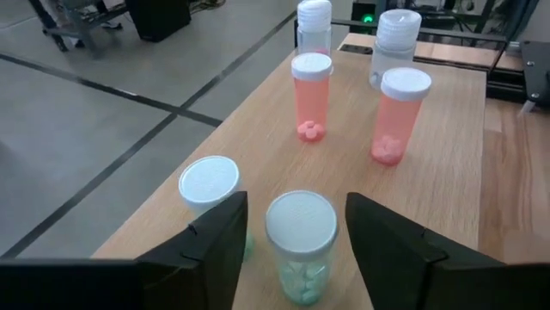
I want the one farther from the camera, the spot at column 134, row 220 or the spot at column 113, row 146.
The spot at column 113, row 146.

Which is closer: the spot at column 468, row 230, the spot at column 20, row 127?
The spot at column 468, row 230.

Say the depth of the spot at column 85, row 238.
4.3 feet.

